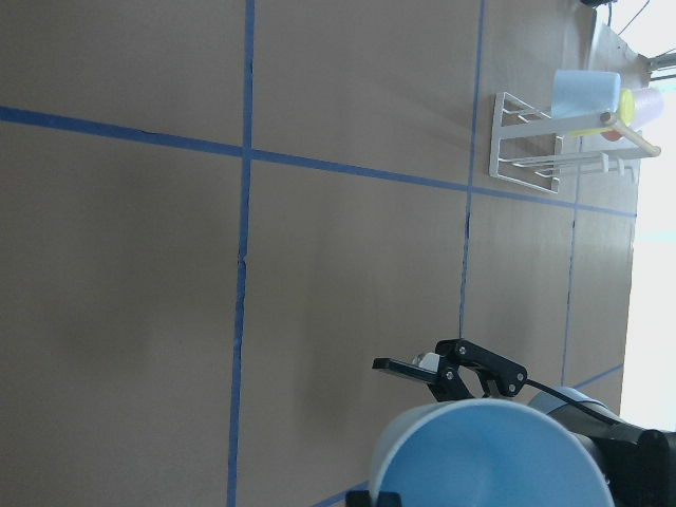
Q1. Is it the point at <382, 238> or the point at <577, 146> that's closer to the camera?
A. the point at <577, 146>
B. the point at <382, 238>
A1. B.

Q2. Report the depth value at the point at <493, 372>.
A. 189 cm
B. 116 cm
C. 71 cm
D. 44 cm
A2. D.

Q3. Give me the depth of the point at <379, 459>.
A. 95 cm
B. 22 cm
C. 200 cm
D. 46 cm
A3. B.

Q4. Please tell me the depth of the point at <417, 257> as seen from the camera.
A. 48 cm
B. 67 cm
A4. B.

